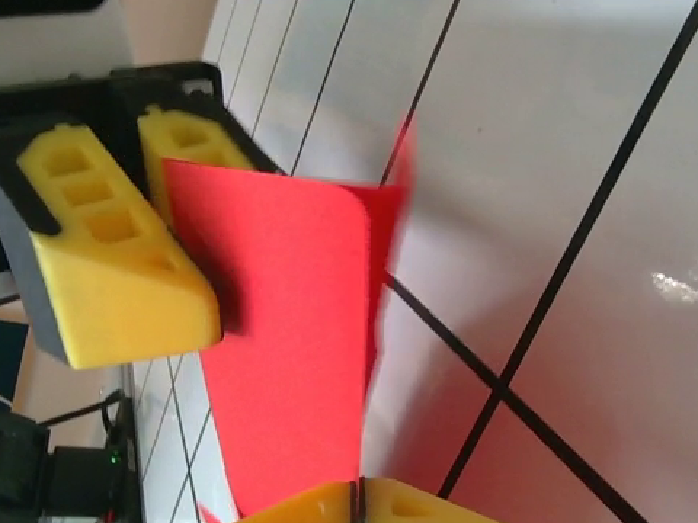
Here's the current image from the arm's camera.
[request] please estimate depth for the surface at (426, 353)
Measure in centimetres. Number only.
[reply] 17.6
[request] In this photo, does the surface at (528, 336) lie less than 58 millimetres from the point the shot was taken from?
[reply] No.
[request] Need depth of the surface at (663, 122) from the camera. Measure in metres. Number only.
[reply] 0.123
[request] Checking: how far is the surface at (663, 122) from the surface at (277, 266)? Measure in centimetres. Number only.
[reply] 8.7
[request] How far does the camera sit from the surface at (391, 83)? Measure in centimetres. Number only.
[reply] 23.7
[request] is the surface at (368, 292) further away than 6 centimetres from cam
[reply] Yes.
